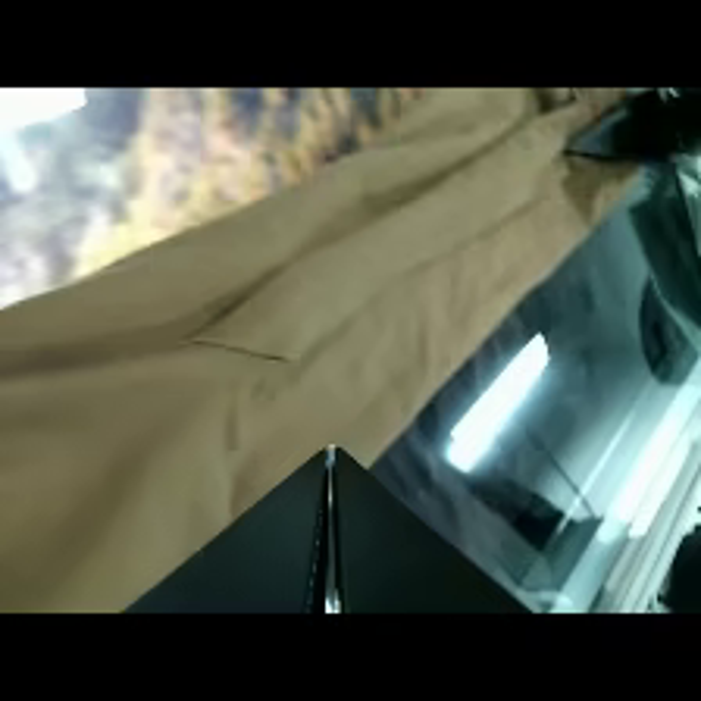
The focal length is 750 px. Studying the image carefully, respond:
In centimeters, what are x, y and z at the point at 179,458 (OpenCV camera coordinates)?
(-6.7, 4.4, 34.2)

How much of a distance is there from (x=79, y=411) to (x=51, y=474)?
1.08 inches

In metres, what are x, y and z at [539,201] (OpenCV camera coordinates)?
(0.164, -0.124, 0.579)

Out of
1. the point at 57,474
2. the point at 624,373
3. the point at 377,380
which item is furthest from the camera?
the point at 624,373

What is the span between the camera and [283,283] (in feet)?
1.272

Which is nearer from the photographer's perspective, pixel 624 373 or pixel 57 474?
pixel 57 474

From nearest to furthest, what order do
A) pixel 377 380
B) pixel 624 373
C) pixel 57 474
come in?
pixel 57 474 < pixel 377 380 < pixel 624 373

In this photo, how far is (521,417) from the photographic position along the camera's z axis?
56.8 centimetres

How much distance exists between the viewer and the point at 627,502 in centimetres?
69.1

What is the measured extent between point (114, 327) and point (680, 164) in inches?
25.70

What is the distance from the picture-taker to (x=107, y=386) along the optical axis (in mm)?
318

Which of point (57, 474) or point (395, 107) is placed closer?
point (57, 474)

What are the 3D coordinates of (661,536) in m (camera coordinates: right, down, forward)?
(0.327, 0.170, 0.733)

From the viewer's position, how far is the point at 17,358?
299 mm

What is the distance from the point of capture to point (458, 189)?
1.630ft

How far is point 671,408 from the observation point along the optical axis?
0.772 metres

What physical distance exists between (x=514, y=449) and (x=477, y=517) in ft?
0.215

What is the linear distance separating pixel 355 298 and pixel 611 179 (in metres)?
0.355

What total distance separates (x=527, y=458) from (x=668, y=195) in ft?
1.190

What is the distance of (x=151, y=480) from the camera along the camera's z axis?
33.2cm

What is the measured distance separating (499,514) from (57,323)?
0.358 m

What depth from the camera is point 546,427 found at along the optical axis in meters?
0.593
